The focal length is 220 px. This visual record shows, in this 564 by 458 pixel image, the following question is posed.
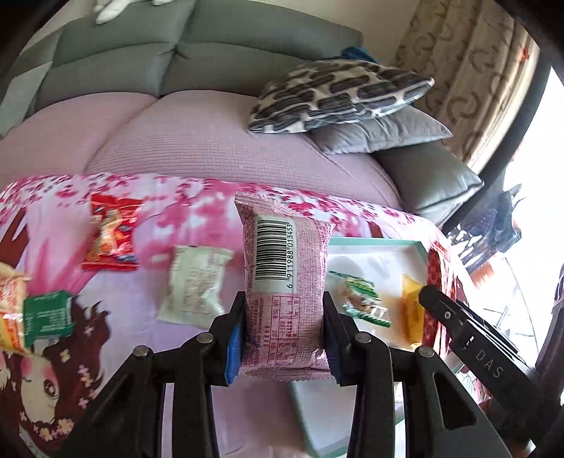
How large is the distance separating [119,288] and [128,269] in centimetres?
2.2

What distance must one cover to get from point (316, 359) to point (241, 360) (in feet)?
0.118

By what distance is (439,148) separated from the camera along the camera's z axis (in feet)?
1.513

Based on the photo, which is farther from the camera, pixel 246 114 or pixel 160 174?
pixel 246 114

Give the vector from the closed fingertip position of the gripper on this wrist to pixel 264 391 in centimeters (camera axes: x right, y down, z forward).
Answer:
(-1.4, 9.6, 2.8)

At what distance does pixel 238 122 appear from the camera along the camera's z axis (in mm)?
424

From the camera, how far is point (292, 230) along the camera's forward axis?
0.109 meters

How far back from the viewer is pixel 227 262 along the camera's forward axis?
22.8 centimetres

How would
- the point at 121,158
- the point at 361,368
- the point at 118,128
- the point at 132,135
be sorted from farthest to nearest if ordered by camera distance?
the point at 118,128
the point at 132,135
the point at 121,158
the point at 361,368

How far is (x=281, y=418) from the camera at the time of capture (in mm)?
145

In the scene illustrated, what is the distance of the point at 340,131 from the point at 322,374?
47.8 centimetres

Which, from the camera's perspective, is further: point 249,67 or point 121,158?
point 249,67

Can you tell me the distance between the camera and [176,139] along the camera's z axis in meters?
0.342

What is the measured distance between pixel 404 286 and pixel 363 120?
392mm

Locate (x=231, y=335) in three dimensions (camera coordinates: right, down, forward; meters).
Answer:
(-0.020, 0.037, 0.080)

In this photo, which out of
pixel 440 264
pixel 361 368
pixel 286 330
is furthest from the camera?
pixel 440 264

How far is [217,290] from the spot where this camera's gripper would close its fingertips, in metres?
0.086

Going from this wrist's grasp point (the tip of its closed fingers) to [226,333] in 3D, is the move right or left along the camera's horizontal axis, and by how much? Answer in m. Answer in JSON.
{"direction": "left", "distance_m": 0.022}

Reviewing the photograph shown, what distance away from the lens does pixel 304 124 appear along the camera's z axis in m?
0.416

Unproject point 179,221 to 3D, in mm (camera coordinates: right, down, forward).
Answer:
(-123, -26, 240)

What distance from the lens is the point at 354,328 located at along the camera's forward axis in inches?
3.36

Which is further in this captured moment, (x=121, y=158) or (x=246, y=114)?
(x=246, y=114)

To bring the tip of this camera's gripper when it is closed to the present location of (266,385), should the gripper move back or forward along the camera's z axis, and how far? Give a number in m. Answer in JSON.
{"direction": "forward", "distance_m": 0.032}

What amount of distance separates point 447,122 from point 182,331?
1.047 m

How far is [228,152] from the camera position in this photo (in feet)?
1.175

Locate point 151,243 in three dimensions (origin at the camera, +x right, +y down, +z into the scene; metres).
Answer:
(-0.145, 0.001, 0.211)

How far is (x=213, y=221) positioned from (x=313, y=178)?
0.217 m
